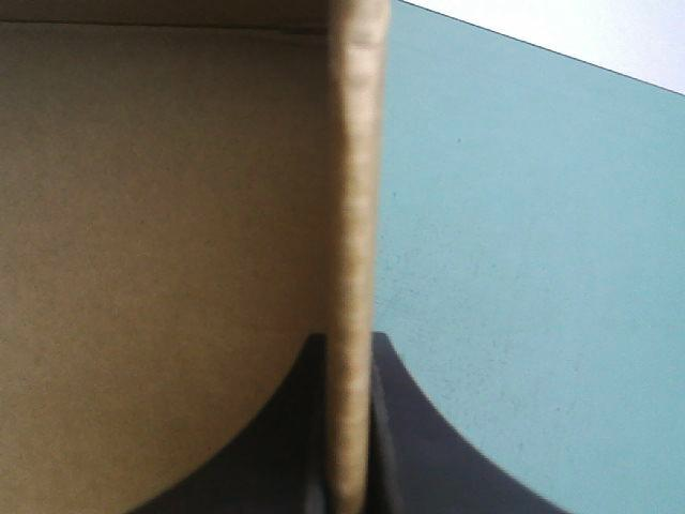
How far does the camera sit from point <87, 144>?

~0.168 meters

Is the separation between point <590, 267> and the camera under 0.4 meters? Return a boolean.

false

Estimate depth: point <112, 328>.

~0.174 meters

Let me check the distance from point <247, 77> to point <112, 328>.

~0.092 meters

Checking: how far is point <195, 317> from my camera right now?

~0.173 meters

